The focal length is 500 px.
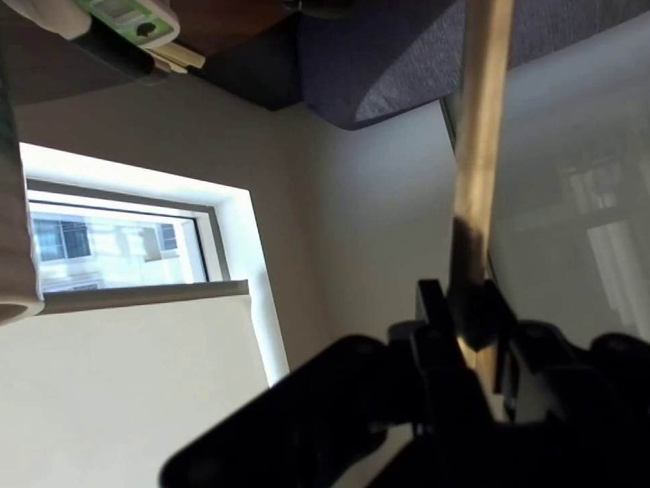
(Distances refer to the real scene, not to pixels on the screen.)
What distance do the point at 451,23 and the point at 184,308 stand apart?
0.900 m

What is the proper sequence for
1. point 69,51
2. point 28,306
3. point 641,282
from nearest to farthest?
point 28,306 → point 69,51 → point 641,282

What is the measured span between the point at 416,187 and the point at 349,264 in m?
0.308

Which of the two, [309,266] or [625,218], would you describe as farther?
[309,266]

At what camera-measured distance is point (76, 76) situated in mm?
406

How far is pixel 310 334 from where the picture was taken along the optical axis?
1442mm

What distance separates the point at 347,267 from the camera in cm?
150.0

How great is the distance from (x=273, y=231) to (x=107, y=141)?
19.92 inches

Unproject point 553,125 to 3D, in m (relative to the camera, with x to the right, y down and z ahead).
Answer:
(0.613, -0.318, 1.287)

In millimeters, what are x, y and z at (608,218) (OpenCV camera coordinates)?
(728, -66, 1219)

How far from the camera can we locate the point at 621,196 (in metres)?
1.209

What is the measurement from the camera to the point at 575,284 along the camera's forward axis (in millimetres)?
1243

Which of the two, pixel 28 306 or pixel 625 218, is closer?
pixel 28 306

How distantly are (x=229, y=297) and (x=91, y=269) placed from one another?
1.034ft

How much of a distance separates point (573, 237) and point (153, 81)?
3.953 feet

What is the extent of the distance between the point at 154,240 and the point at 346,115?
59.9 cm

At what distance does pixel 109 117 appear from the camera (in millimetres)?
1066

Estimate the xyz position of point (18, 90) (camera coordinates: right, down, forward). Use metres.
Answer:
(-0.236, -0.119, 0.410)

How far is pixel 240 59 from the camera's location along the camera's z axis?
49.63 inches

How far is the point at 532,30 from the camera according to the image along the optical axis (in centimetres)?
111.7

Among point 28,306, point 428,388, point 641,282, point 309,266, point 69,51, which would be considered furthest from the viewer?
point 309,266

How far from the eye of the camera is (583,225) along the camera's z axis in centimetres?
124.4

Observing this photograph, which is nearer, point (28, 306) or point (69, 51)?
point (28, 306)
